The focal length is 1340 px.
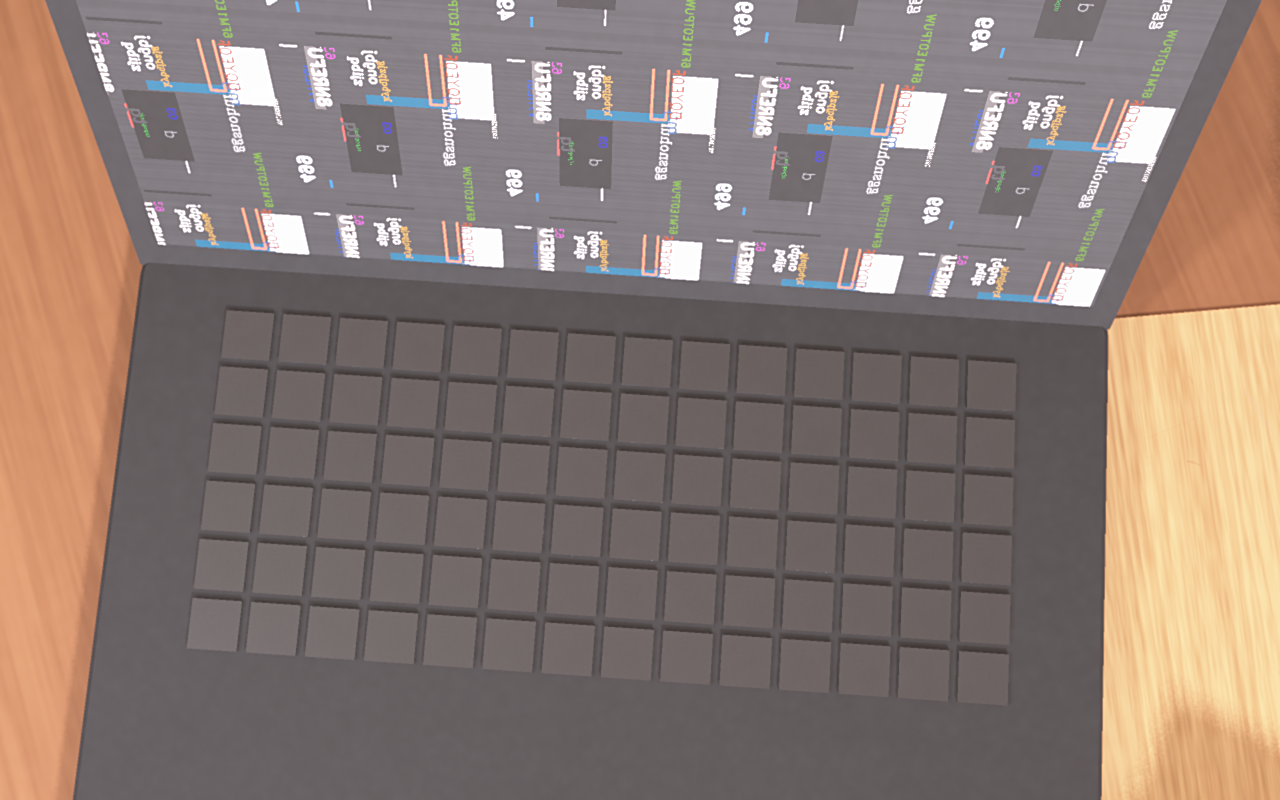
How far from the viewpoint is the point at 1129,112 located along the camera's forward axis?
377 mm

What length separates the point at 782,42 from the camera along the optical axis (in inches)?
14.39

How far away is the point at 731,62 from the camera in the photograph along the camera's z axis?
0.371 m

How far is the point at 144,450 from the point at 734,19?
0.775 feet

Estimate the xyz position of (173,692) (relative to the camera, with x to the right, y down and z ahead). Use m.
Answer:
(-0.149, 0.093, 0.427)

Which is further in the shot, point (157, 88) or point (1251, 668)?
point (1251, 668)

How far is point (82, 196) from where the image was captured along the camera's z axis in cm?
46.5

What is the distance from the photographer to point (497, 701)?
1.401 feet

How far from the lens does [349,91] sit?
38.7 cm

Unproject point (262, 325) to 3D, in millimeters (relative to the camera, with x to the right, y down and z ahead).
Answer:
(-125, -25, 444)

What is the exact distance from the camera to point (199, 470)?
0.438m

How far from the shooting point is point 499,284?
0.447 metres

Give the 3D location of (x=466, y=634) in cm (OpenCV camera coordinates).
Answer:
(-5.6, 7.5, 42.9)

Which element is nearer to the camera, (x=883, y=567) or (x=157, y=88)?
(x=157, y=88)

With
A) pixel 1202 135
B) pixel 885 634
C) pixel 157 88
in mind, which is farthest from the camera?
pixel 1202 135

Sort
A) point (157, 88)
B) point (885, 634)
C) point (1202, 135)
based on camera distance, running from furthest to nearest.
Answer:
point (1202, 135) → point (885, 634) → point (157, 88)

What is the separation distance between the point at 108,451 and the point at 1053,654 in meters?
0.320

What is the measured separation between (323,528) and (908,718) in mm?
198

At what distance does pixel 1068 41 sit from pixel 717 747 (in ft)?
0.771

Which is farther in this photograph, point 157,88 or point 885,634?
point 885,634

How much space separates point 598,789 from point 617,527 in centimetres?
8.3

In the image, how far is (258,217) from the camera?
42.9cm
